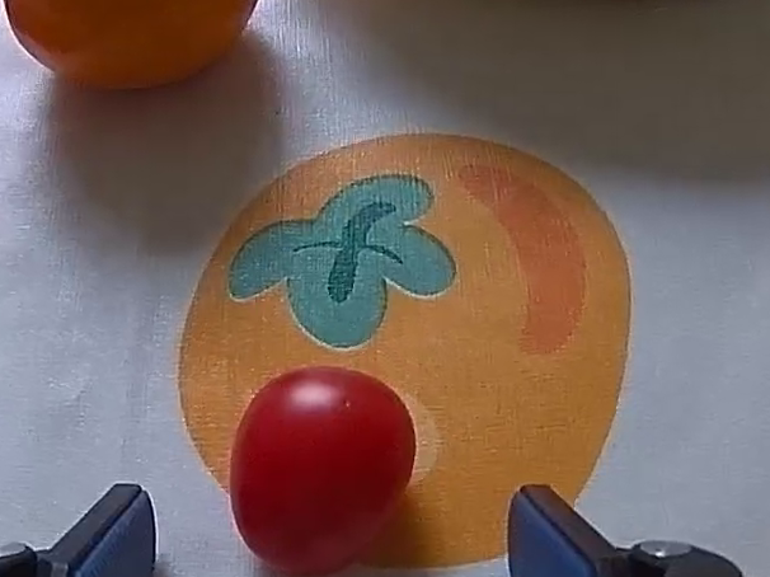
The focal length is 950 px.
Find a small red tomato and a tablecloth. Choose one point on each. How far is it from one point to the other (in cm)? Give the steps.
Small red tomato: at (322, 468), depth ≈ 14.7 cm
Tablecloth: at (755, 289), depth ≈ 18.6 cm
Gap across the image ≈ 9.5 cm
Depth gap = 18.6 − 14.7 = 3.9 cm
Distance = √(gap across the image² + depth gap²) = √(9.5² + 3.9²) = 10.3 cm
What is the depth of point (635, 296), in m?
0.187
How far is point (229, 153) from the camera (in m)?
0.212
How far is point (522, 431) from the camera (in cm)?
17.4
